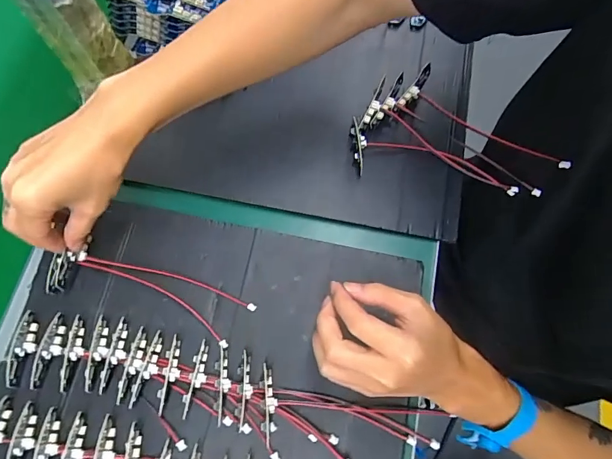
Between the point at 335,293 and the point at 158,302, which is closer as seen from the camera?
the point at 335,293

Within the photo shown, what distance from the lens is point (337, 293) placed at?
31.3 cm

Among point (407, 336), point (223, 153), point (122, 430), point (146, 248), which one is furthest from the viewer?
point (223, 153)

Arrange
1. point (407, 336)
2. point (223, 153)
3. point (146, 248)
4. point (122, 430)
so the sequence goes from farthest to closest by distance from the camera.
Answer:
point (223, 153) > point (146, 248) > point (122, 430) > point (407, 336)

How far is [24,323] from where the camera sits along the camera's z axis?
1.169 feet

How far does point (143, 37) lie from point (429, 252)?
1.280 ft

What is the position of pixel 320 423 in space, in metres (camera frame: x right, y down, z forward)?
(0.012, 0.168, 0.347)

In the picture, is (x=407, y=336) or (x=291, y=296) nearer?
(x=407, y=336)

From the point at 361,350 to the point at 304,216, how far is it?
0.16 metres

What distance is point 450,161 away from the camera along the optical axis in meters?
0.42

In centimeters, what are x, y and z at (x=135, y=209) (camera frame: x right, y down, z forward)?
(-17.0, -2.0, 40.0)

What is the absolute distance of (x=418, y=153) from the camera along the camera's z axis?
0.43m

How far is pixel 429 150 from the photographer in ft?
1.39

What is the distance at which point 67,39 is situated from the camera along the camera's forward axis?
34.7 centimetres

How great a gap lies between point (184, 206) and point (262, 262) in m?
0.10

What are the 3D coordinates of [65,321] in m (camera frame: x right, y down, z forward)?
(-0.220, 0.084, 0.368)

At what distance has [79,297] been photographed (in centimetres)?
37.3

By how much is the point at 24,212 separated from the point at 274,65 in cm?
21.9

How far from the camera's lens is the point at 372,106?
0.42 m

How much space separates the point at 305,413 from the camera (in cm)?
34.9

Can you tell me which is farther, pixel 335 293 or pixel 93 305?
pixel 93 305

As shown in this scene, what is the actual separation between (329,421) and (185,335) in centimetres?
15.0

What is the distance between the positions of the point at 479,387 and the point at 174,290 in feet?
0.92
